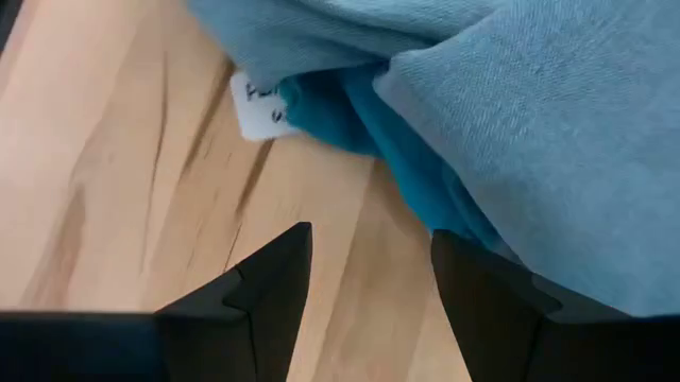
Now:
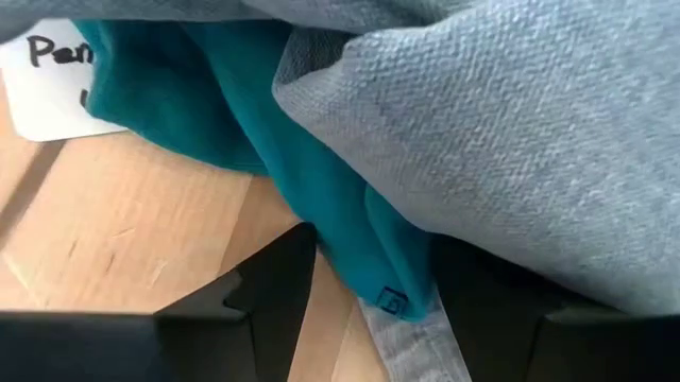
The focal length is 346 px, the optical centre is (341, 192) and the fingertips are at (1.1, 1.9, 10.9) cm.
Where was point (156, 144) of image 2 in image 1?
[318, 139]
